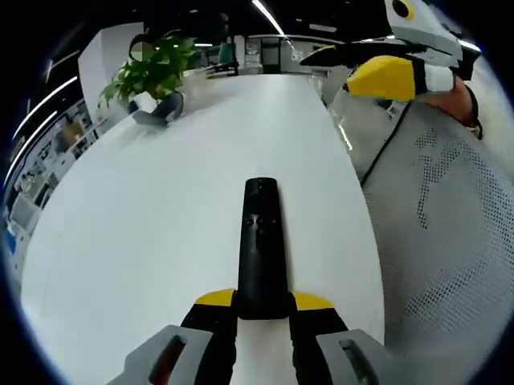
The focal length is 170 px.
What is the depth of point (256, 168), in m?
0.230
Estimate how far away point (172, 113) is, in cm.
40.4
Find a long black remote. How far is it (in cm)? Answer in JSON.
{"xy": [263, 297], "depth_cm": 10.0}
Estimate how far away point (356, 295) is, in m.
0.119
